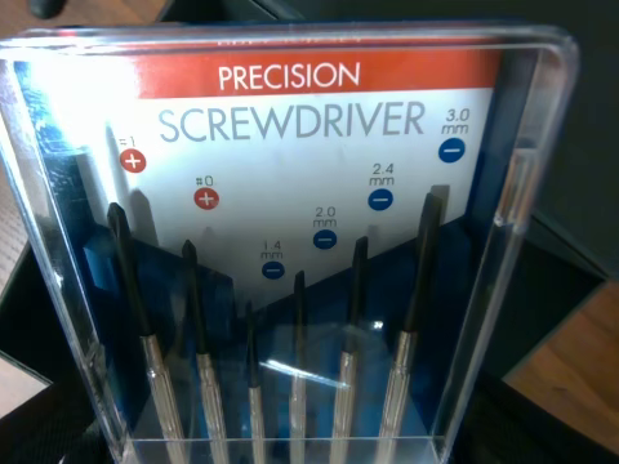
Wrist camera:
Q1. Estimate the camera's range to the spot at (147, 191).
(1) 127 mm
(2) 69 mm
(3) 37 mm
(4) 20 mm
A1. 2

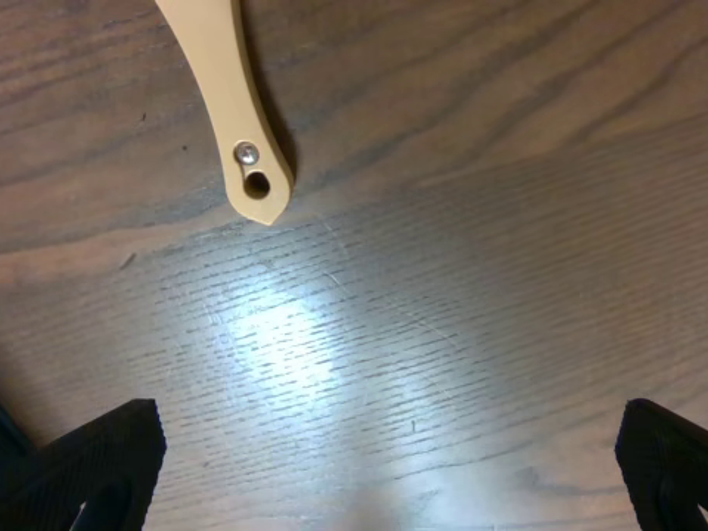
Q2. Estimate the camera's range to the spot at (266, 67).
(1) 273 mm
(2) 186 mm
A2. 2

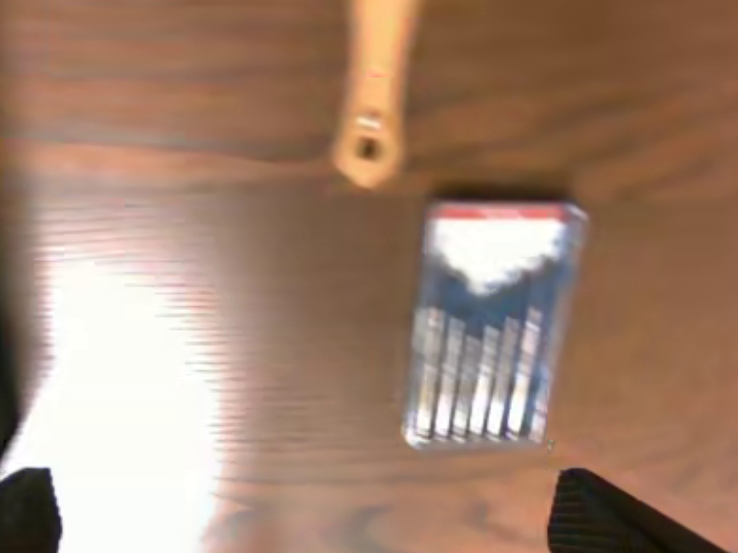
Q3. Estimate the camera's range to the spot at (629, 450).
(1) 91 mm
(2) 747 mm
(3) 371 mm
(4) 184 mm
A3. 3

